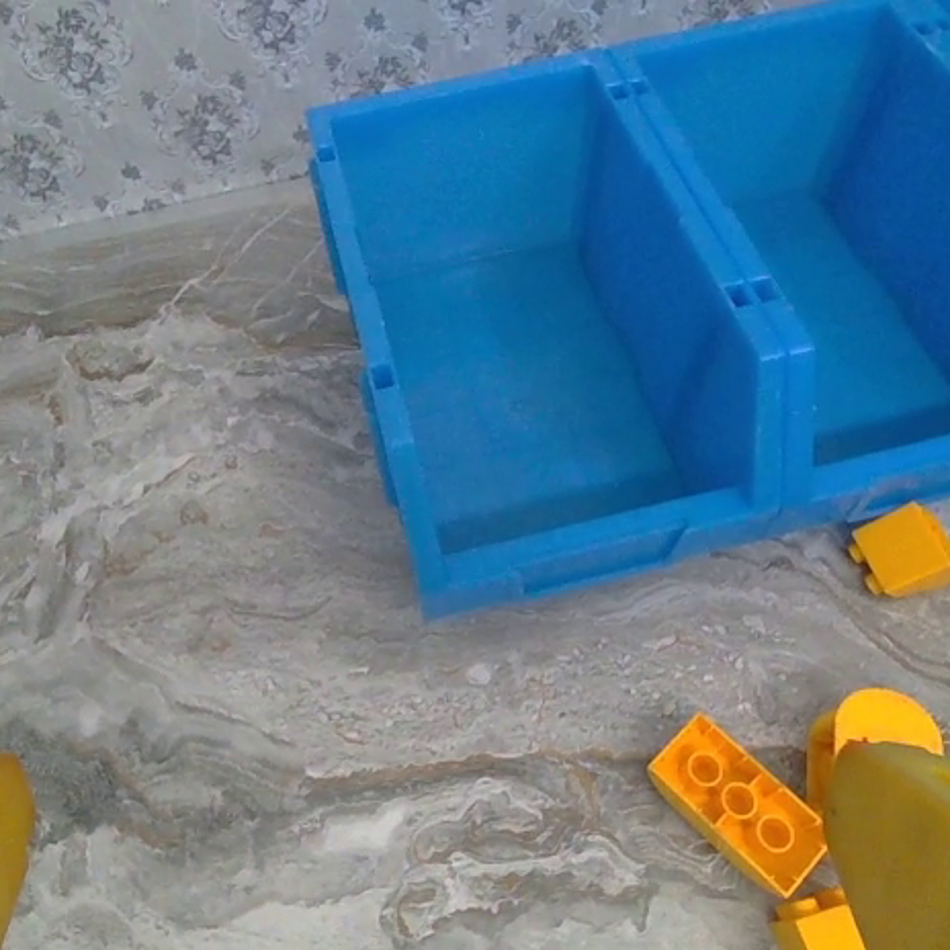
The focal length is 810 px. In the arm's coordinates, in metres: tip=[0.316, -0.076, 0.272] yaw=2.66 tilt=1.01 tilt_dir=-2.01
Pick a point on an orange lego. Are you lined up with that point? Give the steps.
Orange lego: pixel (717, 787)
Going straight down, the gripper lands at: (473, 936)
Offset right in the image ~ 0.097 m
Offset up in the image ~ 0.050 m
Image right, in the arm's axes = (cos(yaw), sin(yaw)) = (cos(2.66), sin(2.66)) = (-0.886, 0.463)
Image up, in the arm's axes = (-sin(yaw), cos(yaw)) = (-0.463, -0.886)
Move = offset right * image right + offset up * image up = 0.097 * (-0.886, 0.463) + 0.050 * (-0.463, -0.886) = (-0.109, 0.001) m
Target = tip + move = (0.316, -0.076) + (-0.109, 0.001) = (0.207, -0.075) m
Length of the move = sqrt((-0.109)**2 + 0.001**2) = 0.109 m
Lined up (within 0.02 m)? 0.109 >= 0.02, so no
